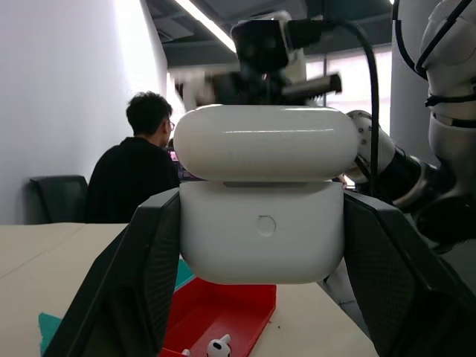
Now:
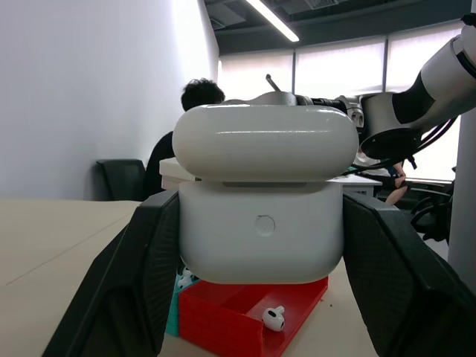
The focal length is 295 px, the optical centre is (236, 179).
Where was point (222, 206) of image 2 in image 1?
moved
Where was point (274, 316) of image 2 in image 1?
[220, 348]
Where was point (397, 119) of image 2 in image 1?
hidden
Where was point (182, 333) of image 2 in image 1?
out of view
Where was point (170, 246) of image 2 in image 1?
on the gripper
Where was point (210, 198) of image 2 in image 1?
moved
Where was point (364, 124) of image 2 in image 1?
hidden
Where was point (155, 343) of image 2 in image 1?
on the gripper
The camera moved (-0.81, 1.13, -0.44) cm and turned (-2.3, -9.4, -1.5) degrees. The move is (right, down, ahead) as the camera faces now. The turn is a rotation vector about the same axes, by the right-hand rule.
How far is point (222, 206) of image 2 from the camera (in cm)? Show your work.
Match in image 1: it moved, so can't triangulate
Depth: about 8.6 cm
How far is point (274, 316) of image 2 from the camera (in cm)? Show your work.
Match in image 1: (220, 348)
Lens distortion: small
Corrected for the turn = (220, 348) rotated by (2.3, 9.4, 1.5) degrees = (264, 333)
Shift in y = 333 - 316 = 17 px
Pixels from centre = 333 - 179 = 154 px
Depth = (focal length * move down - pixels from centre * move ahead) / shift = (295 * 1.13 - 154 * (-0.44)) / 17 = (333.35 - (-67.76)) / 17 = 401.11 / 17 = 23.6 cm
